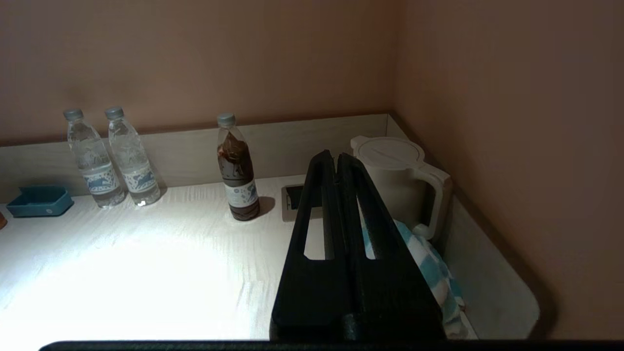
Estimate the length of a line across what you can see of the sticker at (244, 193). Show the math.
True span ≈ 6.2 cm
Endpoints: (226, 196), (256, 192)
Apparent span = √((256 - 226)² + (196 - 192)²) = 30 px
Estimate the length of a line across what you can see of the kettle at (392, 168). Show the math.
True span ≈ 20.2 cm
Endpoints: (359, 136), (444, 219)
Apparent span = √((444 - 359)² + (219 - 136)²) = 119 px
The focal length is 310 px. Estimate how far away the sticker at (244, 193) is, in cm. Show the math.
Depth = focal length × true span / apparent span = 310 × 6.2 / 30 = 64.1 cm
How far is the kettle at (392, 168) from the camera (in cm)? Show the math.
Depth = focal length × true span / apparent span = 310 × 20.2 / 119 = 52.6 cm
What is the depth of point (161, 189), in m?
0.802
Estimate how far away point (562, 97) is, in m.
0.296
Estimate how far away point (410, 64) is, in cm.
62.7
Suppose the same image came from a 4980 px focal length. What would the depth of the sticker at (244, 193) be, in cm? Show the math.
Depth = focal length × true span / apparent span = 4980 × 6.2 / 30 = 1029.2 cm
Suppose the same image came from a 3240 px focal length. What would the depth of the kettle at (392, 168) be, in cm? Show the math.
Depth = focal length × true span / apparent span = 3240 × 20.2 / 119 = 550.0 cm
